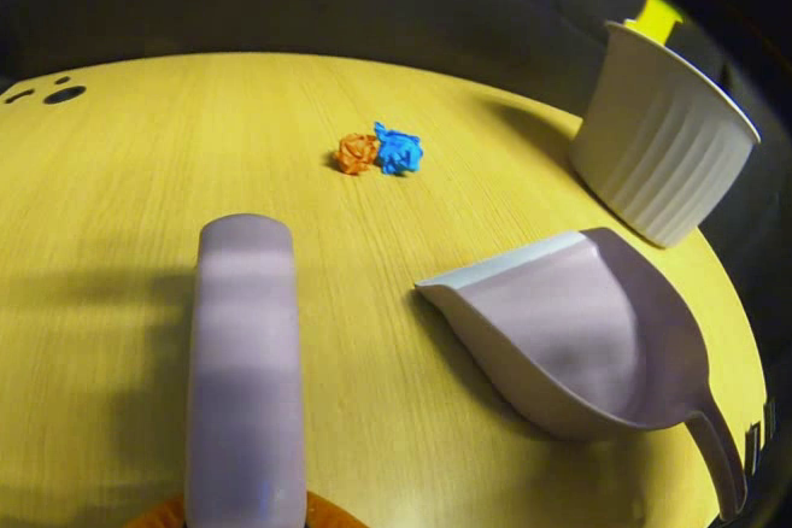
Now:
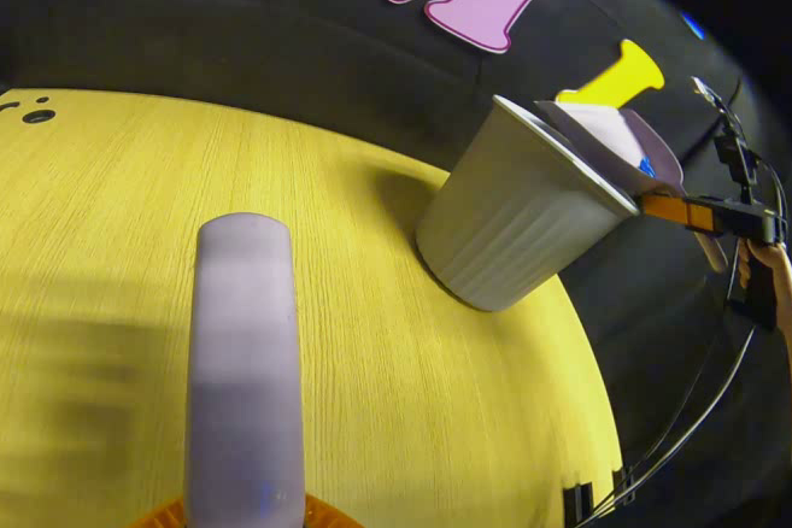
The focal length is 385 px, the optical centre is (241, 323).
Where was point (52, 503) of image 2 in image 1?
out of view
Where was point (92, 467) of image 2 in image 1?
out of view
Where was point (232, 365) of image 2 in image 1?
moved
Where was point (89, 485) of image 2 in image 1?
out of view
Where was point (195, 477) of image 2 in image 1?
on the gripper
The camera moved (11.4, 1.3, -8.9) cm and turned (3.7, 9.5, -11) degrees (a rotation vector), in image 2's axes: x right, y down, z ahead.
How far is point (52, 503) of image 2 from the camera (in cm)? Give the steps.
Match in image 1: out of view, so can't triangulate
Depth by eye ≈ 22.4 cm
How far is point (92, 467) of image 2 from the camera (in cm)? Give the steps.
Match in image 1: out of view, so can't triangulate
Depth by eye ≈ 24.7 cm
